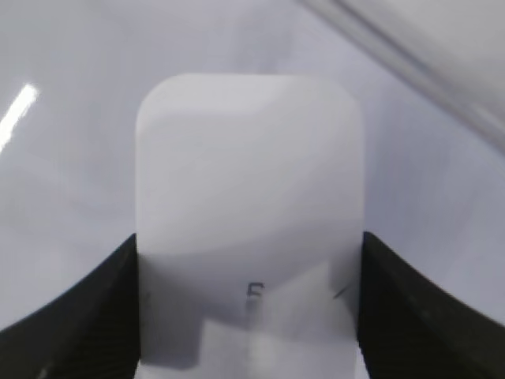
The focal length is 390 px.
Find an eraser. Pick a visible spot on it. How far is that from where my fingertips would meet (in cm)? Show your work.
Where the fingertips would meet: pixel (250, 256), depth ≈ 12.1 cm
Eraser: pixel (248, 214), depth ≈ 10.0 cm
Forward = object depth − fingertip depth = 10.0 − 12.1 = -2.1 cm
Right of the fingertips ≈ 0.0 cm
Down from the fingertips ≈ -1.5 cm
Distance = √(forward² + right² + down²) = √((-2.1)² + 0.0² + (-1.5)²) = 2.6 cm
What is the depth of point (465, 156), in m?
0.205
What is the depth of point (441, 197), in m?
0.206
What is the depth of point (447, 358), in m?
0.064
